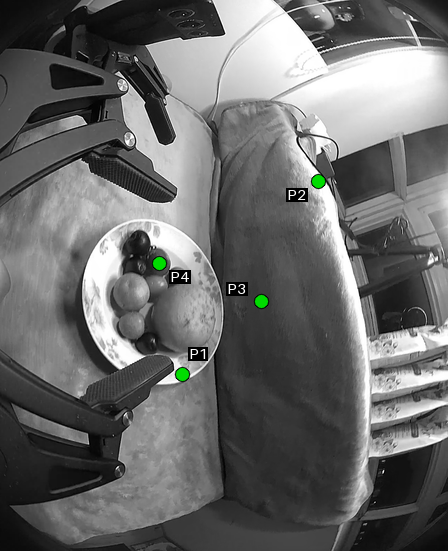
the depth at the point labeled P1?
Depth: 8.0 in.

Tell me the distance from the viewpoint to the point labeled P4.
Roughly 8.9 in.

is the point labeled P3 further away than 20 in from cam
no

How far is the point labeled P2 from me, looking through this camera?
That's 11.0 in.

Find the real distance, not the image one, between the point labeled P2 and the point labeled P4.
Around 10.0 in, point to point.

